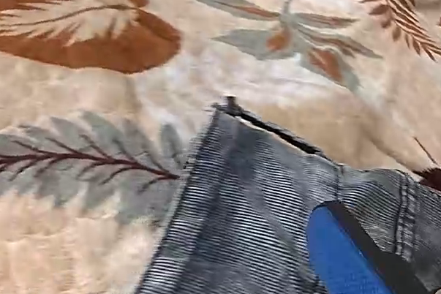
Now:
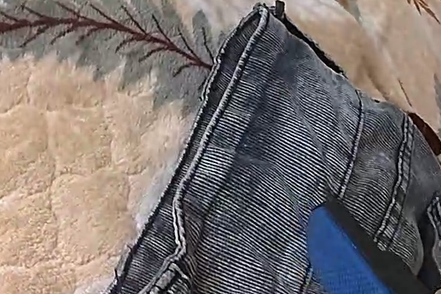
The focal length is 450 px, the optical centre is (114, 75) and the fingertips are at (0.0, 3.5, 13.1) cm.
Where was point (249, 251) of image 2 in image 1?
out of view
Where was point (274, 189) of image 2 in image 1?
[235, 291]
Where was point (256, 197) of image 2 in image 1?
out of view
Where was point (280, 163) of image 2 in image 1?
[240, 263]
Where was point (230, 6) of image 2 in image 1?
[201, 112]
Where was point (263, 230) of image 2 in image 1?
out of view
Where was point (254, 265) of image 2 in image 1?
out of view
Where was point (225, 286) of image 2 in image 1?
out of view
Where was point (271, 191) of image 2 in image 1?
[231, 293]
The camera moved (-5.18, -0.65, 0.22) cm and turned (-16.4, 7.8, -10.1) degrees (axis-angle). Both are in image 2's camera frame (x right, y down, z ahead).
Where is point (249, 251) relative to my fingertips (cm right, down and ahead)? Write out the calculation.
In image 1: out of view, so can't triangulate
Estimated depth ≈ 15.7 cm
Right of the camera ≈ 5.2 cm
Down from the camera ≈ 6.7 cm
Offset = (right, down, depth) - fingertips = (5.2, 6.7, 15.7) - (0.0, 3.5, 13.1) = (5.2, 3.2, 2.6) cm
Between the fingers? no
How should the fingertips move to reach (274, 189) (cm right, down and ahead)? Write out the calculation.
In image 1: (235, 291)
Lens distortion: significant, but it mostly cancels in the depth
With the camera's turn undone = (235, 291) rotated by (16.4, -7.8, 10.1) degrees = (139, 156)
Shift in x = 139 - 274 = -135 px
Pixels from centre = 139 - 114 = 25 px
Depth = (focal length × move right - pixels from centre × move ahead) / shift = (450 × (-5.18) - 25 × 0.22) / (-135) = (-2331 - 5.5) / (-135) = -2336.5 / (-135) = 17.3 cm
Right of the camera ≈ 6.6 cm
Down from the camera ≈ 4.7 cm
Offset = (right, down, depth) - fingertips = (6.6, 4.7, 17.3) - (0.0, 3.5, 13.1) = (6.6, 1.2, 4.2) cm
Between the fingers? no
